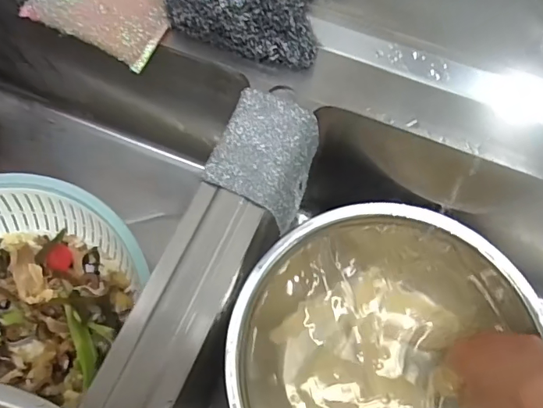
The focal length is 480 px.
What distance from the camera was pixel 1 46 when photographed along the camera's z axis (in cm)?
52.8

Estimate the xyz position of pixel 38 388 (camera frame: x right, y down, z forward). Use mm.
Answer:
(-219, 173, 455)

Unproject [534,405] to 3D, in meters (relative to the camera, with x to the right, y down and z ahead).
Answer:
(0.170, 0.130, 0.313)

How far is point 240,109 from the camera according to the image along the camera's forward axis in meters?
0.368

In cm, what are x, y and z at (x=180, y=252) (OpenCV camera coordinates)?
(-6.1, 3.2, 32.5)

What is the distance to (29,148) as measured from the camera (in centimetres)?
58.5

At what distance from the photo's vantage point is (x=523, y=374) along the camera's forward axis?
328mm

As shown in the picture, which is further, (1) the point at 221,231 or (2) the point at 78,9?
(2) the point at 78,9

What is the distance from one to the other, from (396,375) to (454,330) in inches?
2.81

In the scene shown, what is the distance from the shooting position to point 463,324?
464 mm

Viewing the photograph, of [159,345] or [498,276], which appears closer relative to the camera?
[159,345]

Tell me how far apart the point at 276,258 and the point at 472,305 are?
0.193m

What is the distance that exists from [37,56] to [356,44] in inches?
13.63

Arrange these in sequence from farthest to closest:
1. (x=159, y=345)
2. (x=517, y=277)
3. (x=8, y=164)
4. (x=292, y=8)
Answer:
1. (x=8, y=164)
2. (x=517, y=277)
3. (x=292, y=8)
4. (x=159, y=345)

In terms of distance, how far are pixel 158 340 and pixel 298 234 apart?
0.585 ft

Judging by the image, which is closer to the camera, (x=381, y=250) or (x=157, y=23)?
(x=157, y=23)

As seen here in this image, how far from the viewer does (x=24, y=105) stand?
59.1 cm

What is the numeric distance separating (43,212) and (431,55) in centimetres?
39.6

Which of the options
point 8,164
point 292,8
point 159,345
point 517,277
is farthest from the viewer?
point 8,164

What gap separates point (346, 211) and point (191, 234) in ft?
0.570

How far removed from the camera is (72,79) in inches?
21.06

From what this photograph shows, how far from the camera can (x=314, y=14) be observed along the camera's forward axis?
406 millimetres

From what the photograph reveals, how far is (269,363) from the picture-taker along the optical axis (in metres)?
0.414
